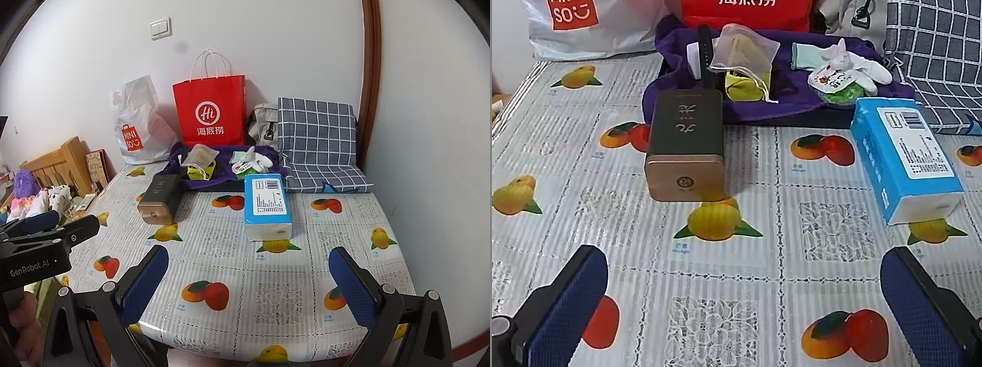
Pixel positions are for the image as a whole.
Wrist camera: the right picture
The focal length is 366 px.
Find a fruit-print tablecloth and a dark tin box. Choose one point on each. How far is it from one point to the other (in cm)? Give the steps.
Fruit-print tablecloth: pixel (726, 271), depth ≈ 33.4 cm
Dark tin box: pixel (684, 143), depth ≈ 36.5 cm
Difference across the image ≈ 12.9 cm
Depth difference = 36.5 - 33.4 = 3.1 cm
Straight-line distance = √(difference across the image² + depth difference²) = √(12.9² + 3.1²) = 13.3 cm
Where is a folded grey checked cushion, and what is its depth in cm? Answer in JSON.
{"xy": [946, 41], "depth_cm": 55.0}
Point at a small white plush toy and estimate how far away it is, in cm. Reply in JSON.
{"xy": [854, 61], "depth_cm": 52.3}
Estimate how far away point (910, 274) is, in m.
0.094
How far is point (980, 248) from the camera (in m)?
0.353
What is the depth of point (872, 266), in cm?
34.0
